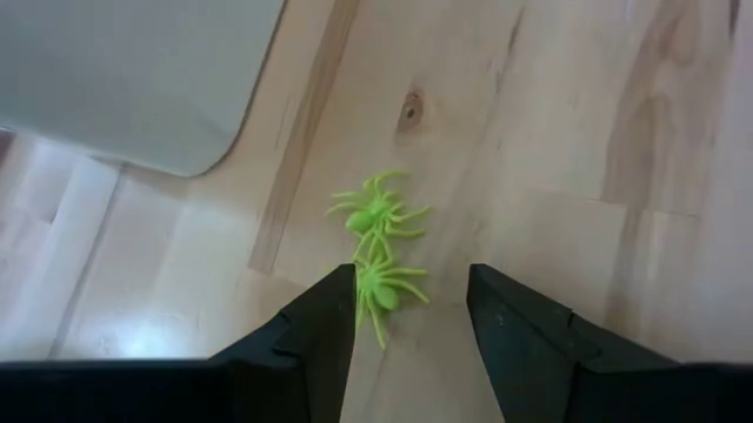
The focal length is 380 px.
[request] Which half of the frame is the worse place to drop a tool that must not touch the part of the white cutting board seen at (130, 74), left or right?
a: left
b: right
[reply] a
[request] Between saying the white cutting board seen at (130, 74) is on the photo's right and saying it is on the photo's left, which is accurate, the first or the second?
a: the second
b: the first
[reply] a
